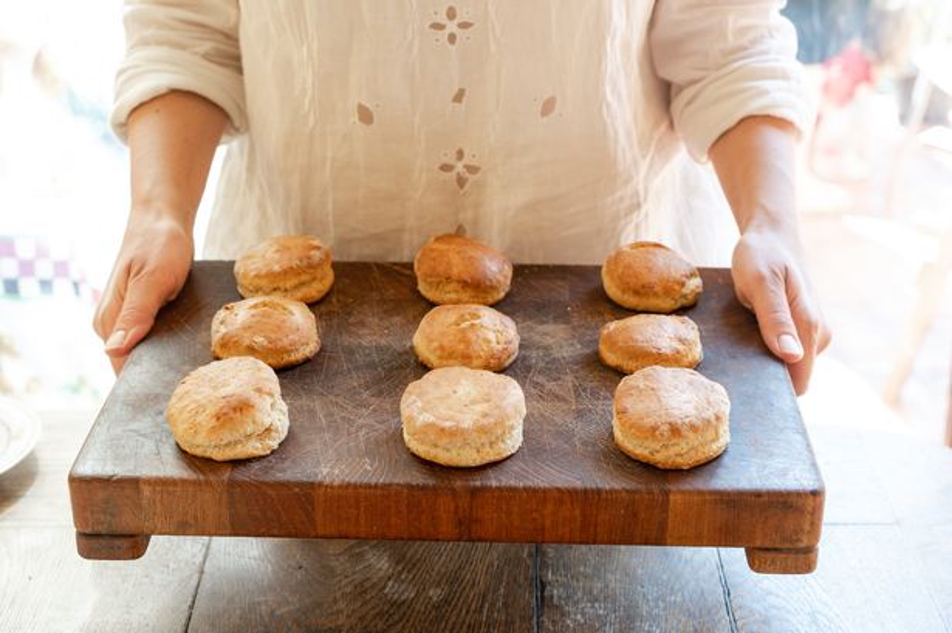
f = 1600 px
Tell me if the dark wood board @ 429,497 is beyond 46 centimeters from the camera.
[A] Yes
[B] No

[A] Yes

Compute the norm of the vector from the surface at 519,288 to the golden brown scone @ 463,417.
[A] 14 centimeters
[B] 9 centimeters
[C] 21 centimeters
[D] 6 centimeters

[C] 21 centimeters

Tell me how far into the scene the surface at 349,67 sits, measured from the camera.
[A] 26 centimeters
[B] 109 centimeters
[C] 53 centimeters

[B] 109 centimeters

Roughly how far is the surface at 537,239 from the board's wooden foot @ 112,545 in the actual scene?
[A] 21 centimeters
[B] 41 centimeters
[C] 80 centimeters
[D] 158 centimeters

[B] 41 centimeters

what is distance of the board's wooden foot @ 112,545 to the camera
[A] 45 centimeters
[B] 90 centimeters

[B] 90 centimeters

